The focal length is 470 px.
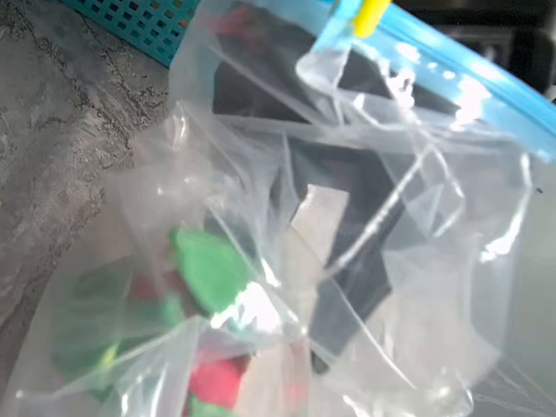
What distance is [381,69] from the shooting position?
0.369 ft

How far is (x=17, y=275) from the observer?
0.240 m

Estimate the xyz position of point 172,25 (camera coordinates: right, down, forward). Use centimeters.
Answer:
(-6.9, -11.1, 29.6)

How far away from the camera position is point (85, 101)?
0.298 meters

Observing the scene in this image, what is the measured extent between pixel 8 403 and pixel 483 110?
23.3 cm

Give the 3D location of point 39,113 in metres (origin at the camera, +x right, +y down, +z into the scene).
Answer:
(-0.153, -0.058, 0.275)

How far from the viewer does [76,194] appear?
0.906 feet

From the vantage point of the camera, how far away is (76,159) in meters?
0.282

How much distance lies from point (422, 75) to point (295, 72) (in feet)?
0.090

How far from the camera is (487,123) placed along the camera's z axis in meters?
0.126

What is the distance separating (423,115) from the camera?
12.0 cm

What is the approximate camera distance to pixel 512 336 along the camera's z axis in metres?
0.509

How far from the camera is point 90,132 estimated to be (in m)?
0.294

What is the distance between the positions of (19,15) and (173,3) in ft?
0.358

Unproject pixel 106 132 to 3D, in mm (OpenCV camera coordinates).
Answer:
(-117, -49, 302)
